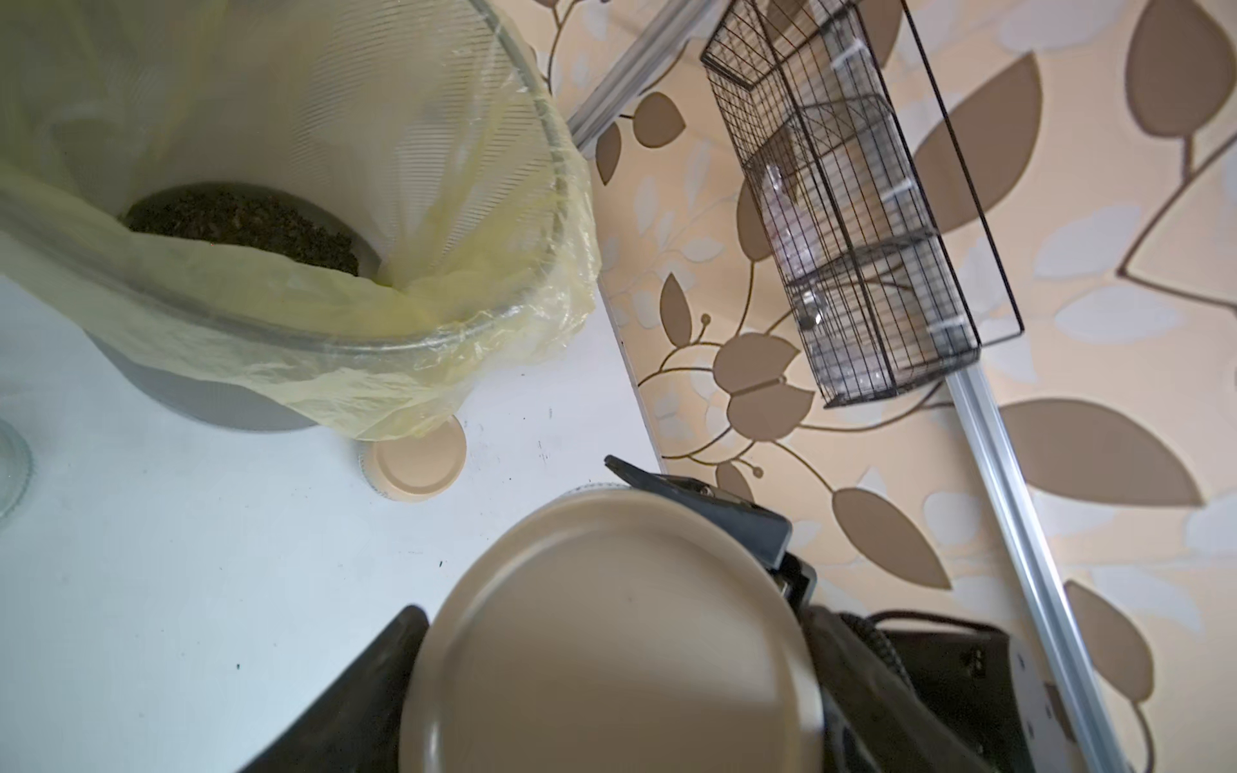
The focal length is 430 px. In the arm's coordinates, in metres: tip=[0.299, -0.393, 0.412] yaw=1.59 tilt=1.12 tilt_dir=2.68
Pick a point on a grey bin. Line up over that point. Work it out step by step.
Grey bin: at (201, 401)
Spot straight below the gripper: (617, 629)
Error right in the image: about -0.100 m
Error up in the image: about 0.146 m
Image right, in the arm's axes = (cos(yaw), sin(yaw)) = (cos(1.59), sin(1.59)) = (-0.019, 1.000)
Image up, in the arm's axes = (-sin(yaw), cos(yaw)) = (-1.000, -0.019)
Move = error right * image right + error up * image up = -0.100 * (-0.019, 1.000) + 0.146 * (-1.000, -0.019) = (-0.144, -0.103) m
Goal = tip + move = (0.299, -0.393) + (-0.144, -0.103) = (0.155, -0.496) m
Length of the move = sqrt((-0.144)^2 + (-0.103)^2) = 0.177 m
Lined up already (within 0.02 m)? 0.177 >= 0.02, so no
